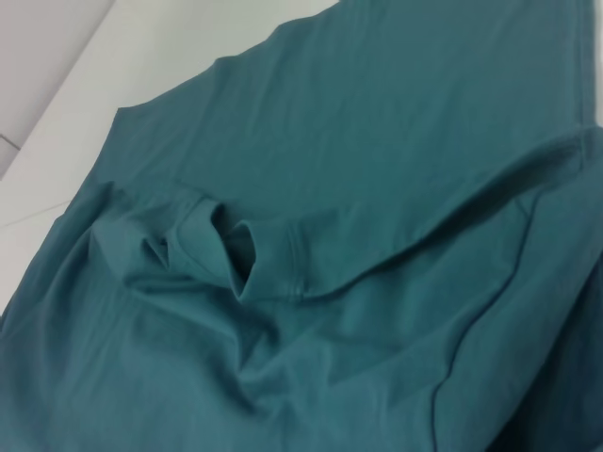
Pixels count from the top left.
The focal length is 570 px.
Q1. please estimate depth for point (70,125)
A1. about 84.1 centimeters

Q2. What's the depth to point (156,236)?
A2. about 47.5 centimeters

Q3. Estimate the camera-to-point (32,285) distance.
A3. about 57.8 centimeters

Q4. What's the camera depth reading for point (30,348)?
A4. about 50.5 centimeters

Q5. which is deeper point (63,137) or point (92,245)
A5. point (63,137)

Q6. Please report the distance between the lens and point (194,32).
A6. about 74.1 centimeters

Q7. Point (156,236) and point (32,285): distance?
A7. about 18.9 centimeters

